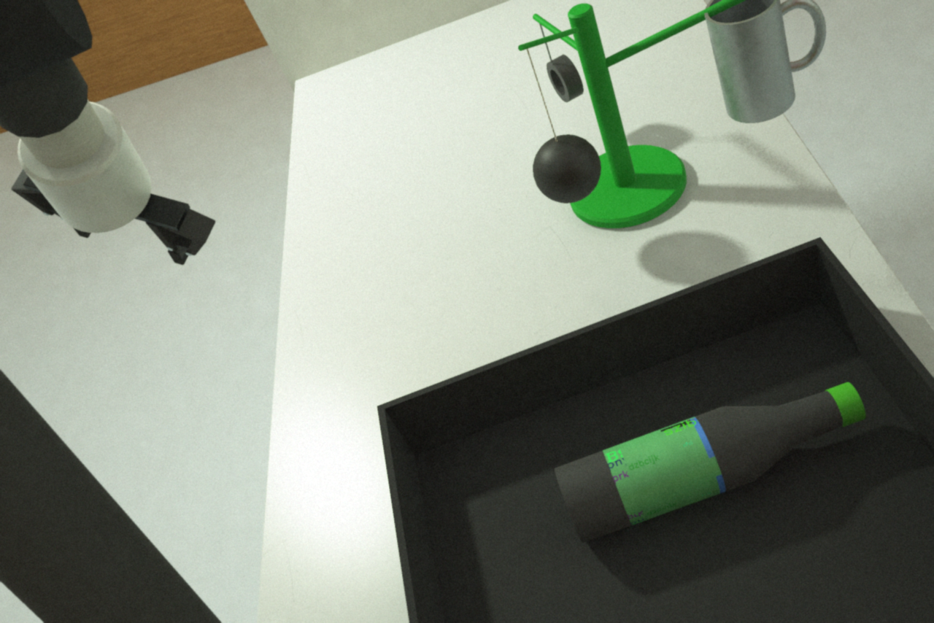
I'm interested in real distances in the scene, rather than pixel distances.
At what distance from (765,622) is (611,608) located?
108mm

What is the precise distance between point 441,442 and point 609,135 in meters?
0.360

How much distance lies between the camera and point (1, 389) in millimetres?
360

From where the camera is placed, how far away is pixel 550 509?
0.738 m

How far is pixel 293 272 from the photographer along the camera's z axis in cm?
108.6

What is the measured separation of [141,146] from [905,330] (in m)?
3.166

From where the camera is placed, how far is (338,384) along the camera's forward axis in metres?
0.927

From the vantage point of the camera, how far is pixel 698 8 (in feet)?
3.914

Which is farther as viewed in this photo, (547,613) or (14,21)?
(547,613)

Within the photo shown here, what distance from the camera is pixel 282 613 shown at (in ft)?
2.486

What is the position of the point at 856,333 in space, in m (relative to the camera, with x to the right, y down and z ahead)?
(0.316, 0.018, 0.730)

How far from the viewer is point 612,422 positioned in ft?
2.548

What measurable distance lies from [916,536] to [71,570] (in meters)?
0.541

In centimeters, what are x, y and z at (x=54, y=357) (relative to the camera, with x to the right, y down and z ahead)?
(-120.7, 13.6, 263.2)

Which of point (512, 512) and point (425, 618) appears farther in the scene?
point (512, 512)

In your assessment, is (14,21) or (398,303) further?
(398,303)

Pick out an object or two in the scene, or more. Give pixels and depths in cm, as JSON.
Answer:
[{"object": "bottle", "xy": [695, 459], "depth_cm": 66.2}, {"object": "mug", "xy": [759, 56], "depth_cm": 81.5}]

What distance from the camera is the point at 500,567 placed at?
0.716 m
